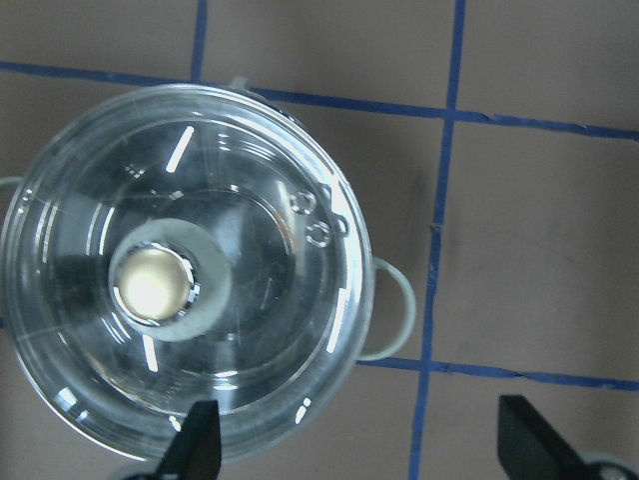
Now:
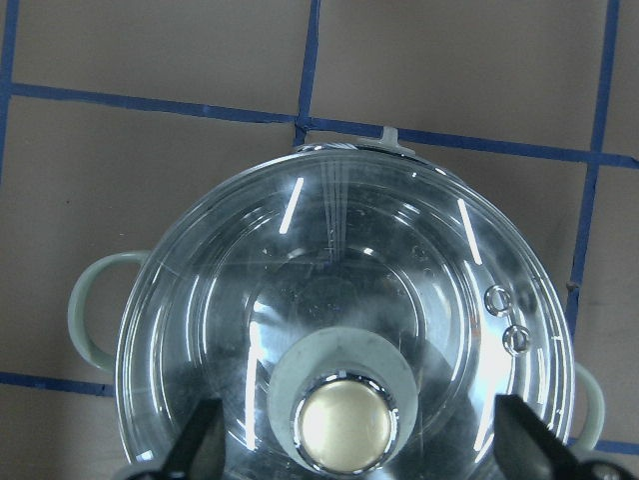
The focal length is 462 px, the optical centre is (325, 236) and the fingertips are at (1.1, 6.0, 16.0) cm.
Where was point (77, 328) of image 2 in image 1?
out of view
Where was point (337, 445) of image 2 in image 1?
[145, 295]
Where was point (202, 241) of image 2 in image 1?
[76, 165]
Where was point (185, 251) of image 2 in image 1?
[62, 172]
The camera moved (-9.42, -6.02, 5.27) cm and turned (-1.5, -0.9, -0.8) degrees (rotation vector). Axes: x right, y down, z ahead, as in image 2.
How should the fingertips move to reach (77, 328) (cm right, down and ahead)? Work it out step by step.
Same point in image 1: out of view, so can't triangulate
Depth by eye: about 25.8 cm
Right of the camera = (x - centre x) * depth / focal length = (77 - 325) * 25.8 / 462 = -13.8 cm
Down from the camera = (y - centre y) * depth / focal length = (328 - 236) * 25.8 / 462 = 5.1 cm
From the fingertips = (right, down, depth) - fingertips = (-13.8, 5.1, 25.8) - (1.1, 6.0, 16.0) = (-14.9, -0.9, 9.8) cm
Would the fingertips close on that exact spot? no
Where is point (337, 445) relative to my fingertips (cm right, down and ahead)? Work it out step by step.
Same point in image 1: (145, 295)
Lens distortion: small
Without the rotation = (145, 295) rotated by (1.5, 0.9, 0.8) degrees = (153, 280)
Disparity in x = 153 - 337 = -184 px
Pixels from centre = 153 - 325 = -172 px
Depth = (focal length * move right - pixels from centre * move ahead) / disparity = (462 * (-9.42) - (-172) * 5.27) / (-184) = (-4352.04 - (-906.44)) / (-184) = -3445.6 / (-184) = 18.7 cm
Right of the camera = (x - centre x) * depth / focal length = (337 - 325) * 18.7 / 462 = 0.5 cm
Down from the camera = (y - centre y) * depth / focal length = (445 - 236) * 18.7 / 462 = 8.5 cm
From the fingertips = (right, down, depth) - fingertips = (0.5, 8.5, 18.7) - (1.1, 6.0, 16.0) = (-0.6, 2.5, 2.7) cm
Would the fingertips close on that exact spot? no
